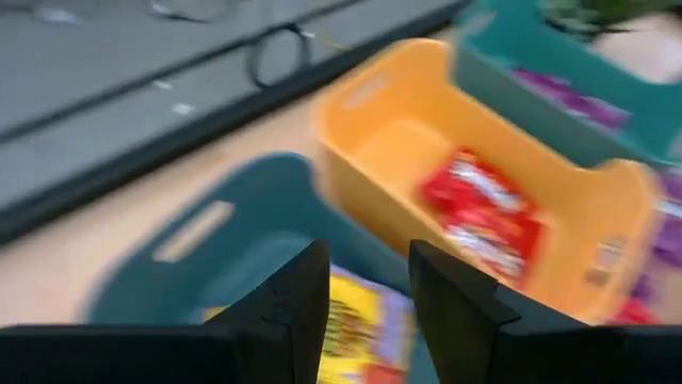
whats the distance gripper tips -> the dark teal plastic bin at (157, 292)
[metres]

Something like 0.139 m.

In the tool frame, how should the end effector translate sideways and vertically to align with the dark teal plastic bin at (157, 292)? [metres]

You'd move 0.112 m left and 0.058 m down.

